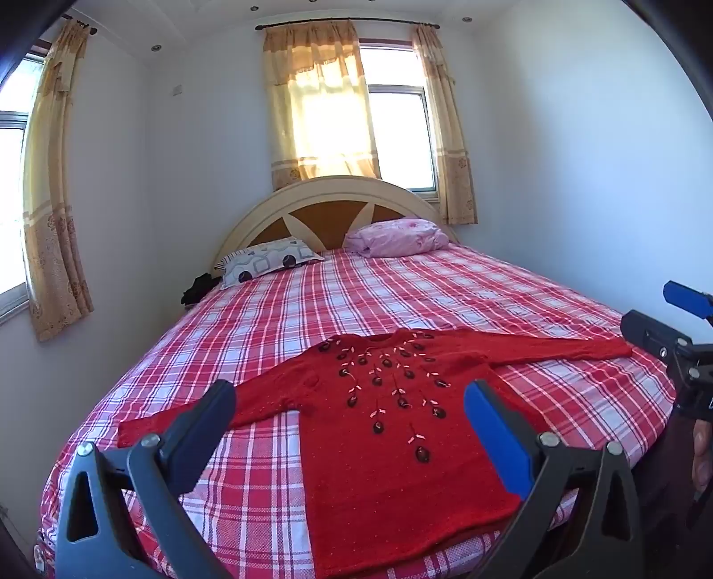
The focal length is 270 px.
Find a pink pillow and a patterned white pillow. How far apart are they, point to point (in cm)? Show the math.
Pink pillow: at (397, 236), depth ≈ 146.6 cm
Patterned white pillow: at (272, 261), depth ≈ 142.4 cm
Gap in the image plane ≈ 69.2 cm
Depth gap = 146.6 - 142.4 = 4.2 cm
Straight-line distance = sqrt(gap in the image plane^2 + depth gap^2) = sqrt(69.2^2 + 4.2^2) = 69.3 cm
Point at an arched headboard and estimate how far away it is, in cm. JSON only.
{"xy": [330, 201], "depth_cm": 173.7}
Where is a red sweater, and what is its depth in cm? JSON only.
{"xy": [383, 428], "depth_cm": 36.9}
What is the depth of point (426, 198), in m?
1.86
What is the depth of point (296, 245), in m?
1.51
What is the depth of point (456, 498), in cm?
23.6
